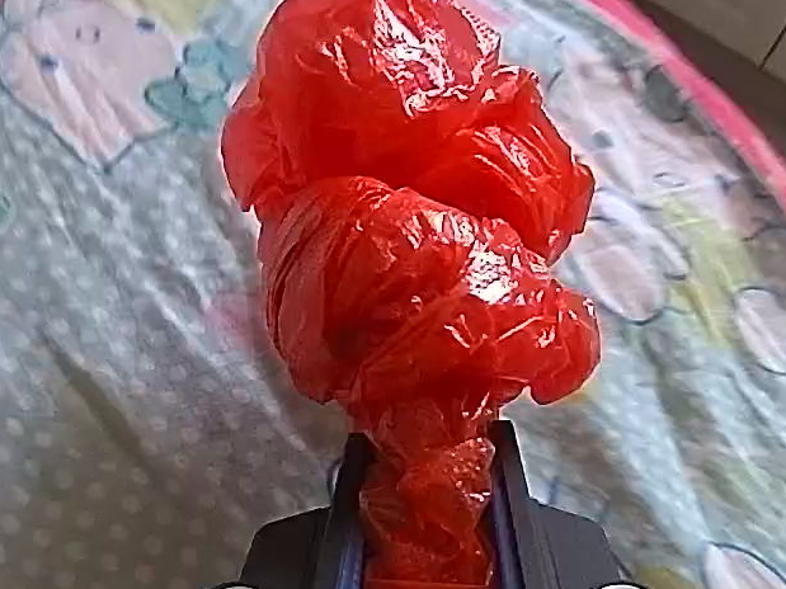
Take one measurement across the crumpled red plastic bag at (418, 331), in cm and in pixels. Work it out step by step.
Actual size ≈ 4.5 cm
Edge pixels: (284, 366), (578, 291)
Apparent size = √((578 − 284)² + (366 − 291)²) = 303 px
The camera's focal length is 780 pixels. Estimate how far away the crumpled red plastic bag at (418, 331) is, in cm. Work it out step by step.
Depth = focal length × actual size ÷ apparent size = 780 × 4.5 ÷ 303 = 11.6 cm
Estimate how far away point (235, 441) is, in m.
0.154
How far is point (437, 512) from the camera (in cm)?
9.3
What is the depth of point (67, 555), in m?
0.128
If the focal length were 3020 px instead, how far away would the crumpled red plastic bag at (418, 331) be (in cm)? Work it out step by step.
Depth = focal length × actual size ÷ apparent size = 3020 × 4.5 ÷ 303 = 44.9 cm
